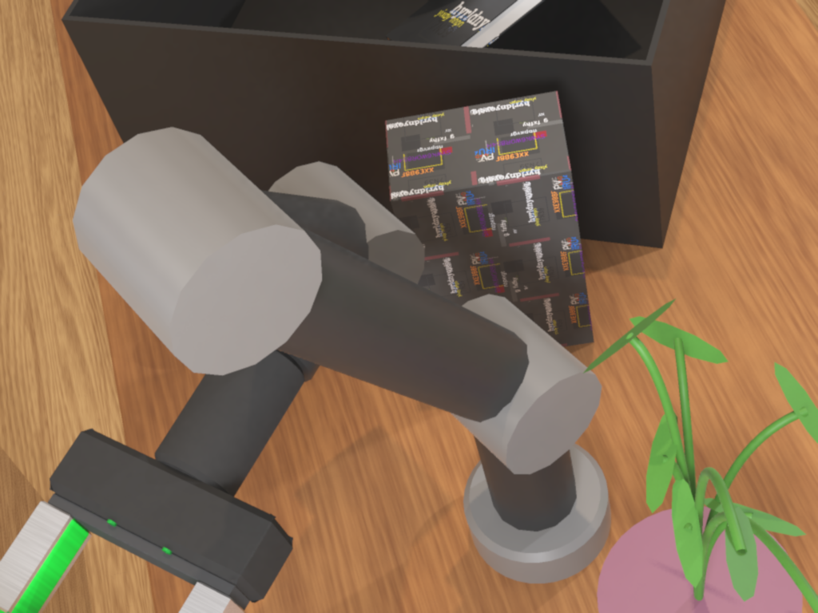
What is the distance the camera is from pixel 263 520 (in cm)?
64.4

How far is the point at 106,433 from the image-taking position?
208.4 centimetres

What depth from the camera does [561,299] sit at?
862mm

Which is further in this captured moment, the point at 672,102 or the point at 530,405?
the point at 672,102

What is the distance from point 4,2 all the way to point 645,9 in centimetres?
200.6

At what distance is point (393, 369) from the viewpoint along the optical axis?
0.595 metres

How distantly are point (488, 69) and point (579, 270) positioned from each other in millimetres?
135

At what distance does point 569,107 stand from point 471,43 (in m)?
0.141

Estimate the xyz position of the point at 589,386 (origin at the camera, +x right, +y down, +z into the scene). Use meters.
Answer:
(0.090, 0.040, 0.692)

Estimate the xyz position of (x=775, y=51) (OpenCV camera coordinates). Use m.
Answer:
(0.272, -0.190, 1.027)

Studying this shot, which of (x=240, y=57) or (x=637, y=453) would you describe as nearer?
(x=637, y=453)

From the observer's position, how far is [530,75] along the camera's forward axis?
0.839m

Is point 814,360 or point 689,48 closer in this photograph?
point 814,360

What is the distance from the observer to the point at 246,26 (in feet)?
3.775

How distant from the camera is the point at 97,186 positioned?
50.1 cm

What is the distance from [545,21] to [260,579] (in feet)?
1.932

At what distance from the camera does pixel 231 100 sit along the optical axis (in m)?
0.947
